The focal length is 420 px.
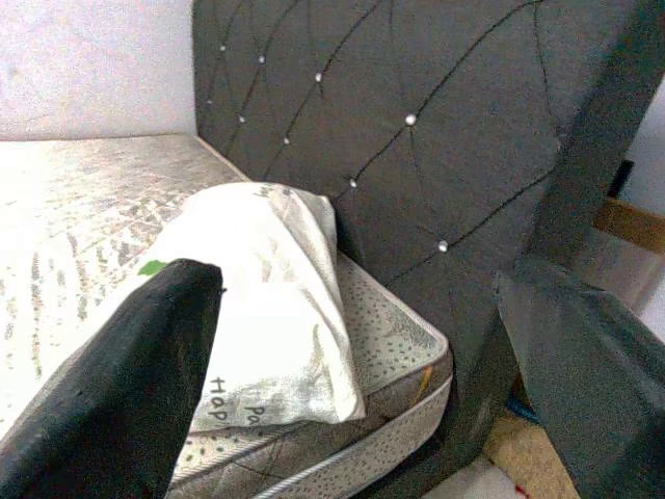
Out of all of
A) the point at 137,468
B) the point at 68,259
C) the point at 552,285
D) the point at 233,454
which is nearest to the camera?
the point at 137,468

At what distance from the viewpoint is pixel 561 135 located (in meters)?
0.52

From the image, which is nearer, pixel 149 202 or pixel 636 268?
pixel 636 268

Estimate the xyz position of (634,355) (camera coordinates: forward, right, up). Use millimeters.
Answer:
(64, 46, -17)

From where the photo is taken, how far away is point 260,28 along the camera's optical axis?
41.69 inches

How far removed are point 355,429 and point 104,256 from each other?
58.6 centimetres

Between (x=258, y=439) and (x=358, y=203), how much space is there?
0.49 m

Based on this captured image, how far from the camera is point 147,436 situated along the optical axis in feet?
0.22

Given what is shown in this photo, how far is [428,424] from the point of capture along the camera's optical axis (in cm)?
72.0

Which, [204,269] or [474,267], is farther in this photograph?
[474,267]

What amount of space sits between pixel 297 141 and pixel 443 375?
61.5 cm

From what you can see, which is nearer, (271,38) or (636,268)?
(636,268)

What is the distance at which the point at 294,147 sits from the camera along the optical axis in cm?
102.6

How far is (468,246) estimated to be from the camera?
26.16 inches

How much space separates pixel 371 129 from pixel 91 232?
24.43 inches

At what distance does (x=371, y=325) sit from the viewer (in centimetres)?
73.7

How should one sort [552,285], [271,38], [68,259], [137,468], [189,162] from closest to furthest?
[137,468] < [552,285] < [68,259] < [271,38] < [189,162]

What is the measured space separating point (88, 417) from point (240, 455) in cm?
51.3

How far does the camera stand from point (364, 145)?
81.9cm

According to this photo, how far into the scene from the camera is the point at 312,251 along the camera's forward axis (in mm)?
641

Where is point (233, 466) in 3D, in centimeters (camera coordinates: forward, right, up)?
(50.0, -11.7, -26.2)

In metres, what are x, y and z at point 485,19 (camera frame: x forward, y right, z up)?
(0.575, 0.209, 0.306)

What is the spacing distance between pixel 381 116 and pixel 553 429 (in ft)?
2.41
